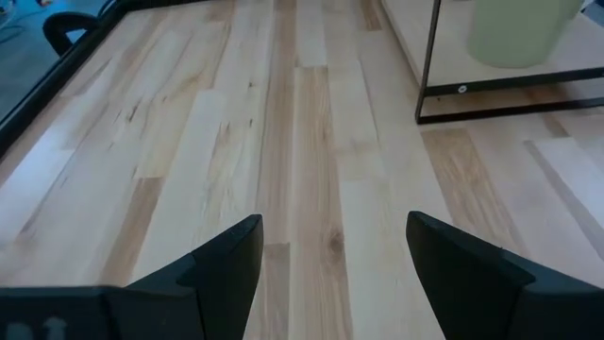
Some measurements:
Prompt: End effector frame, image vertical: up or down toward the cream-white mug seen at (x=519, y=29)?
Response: up

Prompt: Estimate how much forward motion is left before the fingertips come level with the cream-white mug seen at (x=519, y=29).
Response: 19.7 cm

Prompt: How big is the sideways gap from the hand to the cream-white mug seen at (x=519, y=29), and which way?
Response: right: 17.8 cm

